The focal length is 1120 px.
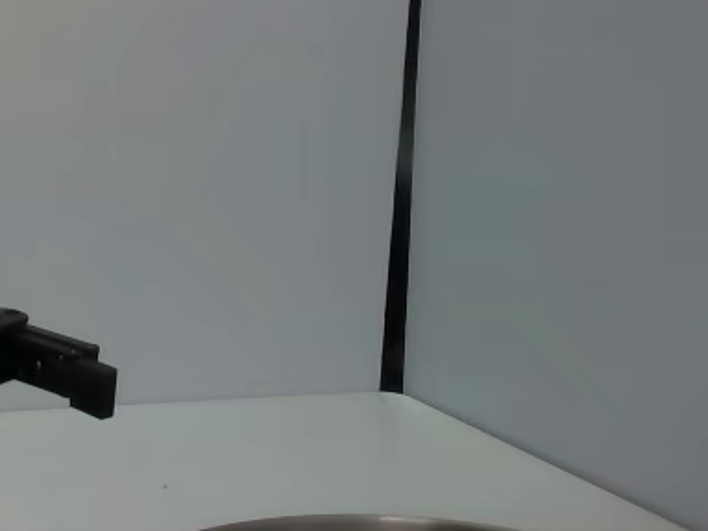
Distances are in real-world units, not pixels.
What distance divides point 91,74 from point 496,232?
333mm

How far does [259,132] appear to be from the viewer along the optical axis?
918 millimetres

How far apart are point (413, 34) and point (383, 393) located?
31.7 cm

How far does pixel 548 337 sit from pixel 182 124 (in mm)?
329

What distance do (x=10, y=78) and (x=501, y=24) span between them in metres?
0.37

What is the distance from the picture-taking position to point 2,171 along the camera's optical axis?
2.724 ft

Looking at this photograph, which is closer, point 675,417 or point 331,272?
point 675,417

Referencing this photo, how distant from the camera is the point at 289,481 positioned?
74.0 cm

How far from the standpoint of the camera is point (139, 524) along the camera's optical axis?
2.102 ft

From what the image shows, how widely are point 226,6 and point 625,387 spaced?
1.380 feet

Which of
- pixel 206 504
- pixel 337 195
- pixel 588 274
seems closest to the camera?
pixel 206 504

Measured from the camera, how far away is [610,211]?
2.481 feet

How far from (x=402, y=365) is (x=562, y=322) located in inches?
9.58

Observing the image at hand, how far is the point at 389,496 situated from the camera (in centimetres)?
72.5

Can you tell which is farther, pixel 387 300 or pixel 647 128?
pixel 387 300

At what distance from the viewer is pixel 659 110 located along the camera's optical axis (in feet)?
2.34

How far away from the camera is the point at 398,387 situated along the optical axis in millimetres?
1024

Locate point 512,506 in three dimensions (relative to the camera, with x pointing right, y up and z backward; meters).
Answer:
(0.102, -0.155, -0.726)

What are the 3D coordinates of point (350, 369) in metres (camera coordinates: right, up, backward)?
(-0.003, -0.093, -0.999)

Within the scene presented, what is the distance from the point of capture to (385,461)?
2.640ft

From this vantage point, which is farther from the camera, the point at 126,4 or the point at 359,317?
the point at 359,317

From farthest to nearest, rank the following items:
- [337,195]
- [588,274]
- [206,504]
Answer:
[337,195], [588,274], [206,504]

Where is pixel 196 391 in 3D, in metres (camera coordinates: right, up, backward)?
(-0.132, -0.106, -0.936)
